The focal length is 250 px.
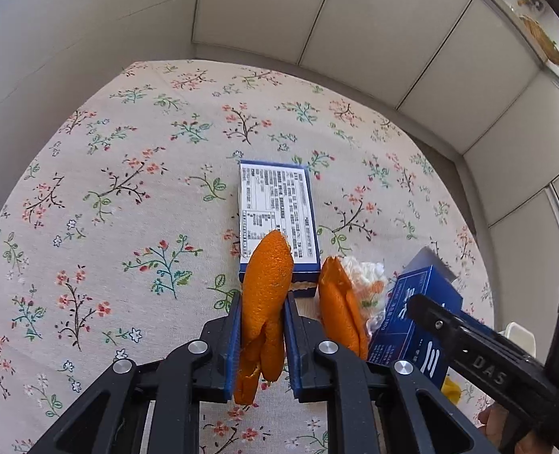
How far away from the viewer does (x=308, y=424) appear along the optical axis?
0.13 meters

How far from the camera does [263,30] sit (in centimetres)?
61.9

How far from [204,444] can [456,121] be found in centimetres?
113.0

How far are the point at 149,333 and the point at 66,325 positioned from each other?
66 mm

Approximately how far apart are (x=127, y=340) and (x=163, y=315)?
0.03m

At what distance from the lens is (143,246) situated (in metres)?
0.16

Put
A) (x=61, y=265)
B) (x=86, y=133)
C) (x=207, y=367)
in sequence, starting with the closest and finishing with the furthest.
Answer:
(x=207, y=367)
(x=61, y=265)
(x=86, y=133)

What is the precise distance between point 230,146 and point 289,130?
68 millimetres

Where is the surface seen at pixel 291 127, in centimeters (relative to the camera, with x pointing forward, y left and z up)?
(24.3, -1.3, 10.3)

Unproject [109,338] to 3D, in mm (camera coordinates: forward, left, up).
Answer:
(121, 110, -71)

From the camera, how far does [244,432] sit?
11.9 cm

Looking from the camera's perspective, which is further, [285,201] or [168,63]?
[168,63]

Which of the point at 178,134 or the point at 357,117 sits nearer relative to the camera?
the point at 178,134

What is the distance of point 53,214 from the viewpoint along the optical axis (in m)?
0.14

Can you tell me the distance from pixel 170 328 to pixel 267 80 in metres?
0.29

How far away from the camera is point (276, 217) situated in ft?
0.58

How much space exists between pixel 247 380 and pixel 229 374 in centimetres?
4.1

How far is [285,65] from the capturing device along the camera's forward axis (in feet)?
2.44

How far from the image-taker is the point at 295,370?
67 mm

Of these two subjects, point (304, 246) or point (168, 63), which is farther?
point (168, 63)

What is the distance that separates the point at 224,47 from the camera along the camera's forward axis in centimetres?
69.7

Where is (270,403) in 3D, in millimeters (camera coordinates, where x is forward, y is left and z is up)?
(134, 4, -116)

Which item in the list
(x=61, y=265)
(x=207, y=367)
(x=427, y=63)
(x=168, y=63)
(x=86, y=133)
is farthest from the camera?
(x=427, y=63)
